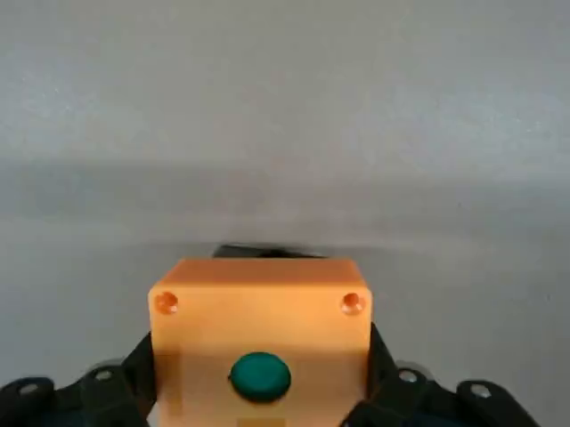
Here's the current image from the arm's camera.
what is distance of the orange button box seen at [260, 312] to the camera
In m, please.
0.117 meters

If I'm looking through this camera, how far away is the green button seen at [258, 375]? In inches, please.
4.7 inches

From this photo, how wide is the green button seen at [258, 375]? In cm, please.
2.2 centimeters

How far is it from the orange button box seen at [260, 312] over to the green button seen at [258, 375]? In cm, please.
2.4 centimeters

